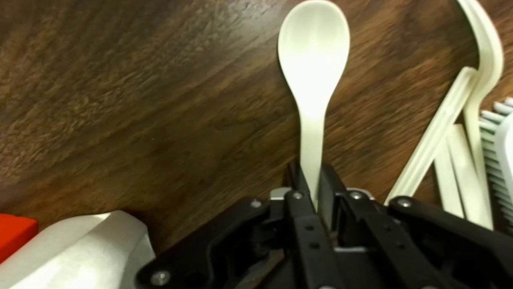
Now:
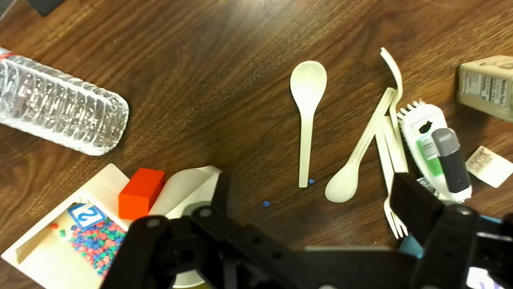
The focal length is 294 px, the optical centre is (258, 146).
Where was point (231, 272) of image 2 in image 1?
on the gripper
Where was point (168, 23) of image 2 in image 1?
out of view
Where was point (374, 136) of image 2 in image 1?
[433, 162]
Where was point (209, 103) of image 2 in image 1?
[119, 88]
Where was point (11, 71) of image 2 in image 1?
out of view
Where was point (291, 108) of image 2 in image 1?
[278, 103]
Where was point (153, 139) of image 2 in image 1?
[11, 157]
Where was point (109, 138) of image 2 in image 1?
out of view
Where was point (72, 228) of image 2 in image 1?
out of view
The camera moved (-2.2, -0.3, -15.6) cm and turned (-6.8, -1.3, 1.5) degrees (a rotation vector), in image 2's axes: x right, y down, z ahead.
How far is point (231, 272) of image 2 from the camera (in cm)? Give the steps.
Same point in image 1: it moves with the camera, so can't triangulate
Depth by eye ≈ 9.7 cm
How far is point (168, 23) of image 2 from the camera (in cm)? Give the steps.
Same point in image 1: out of view, so can't triangulate
Depth by eye ≈ 28.3 cm
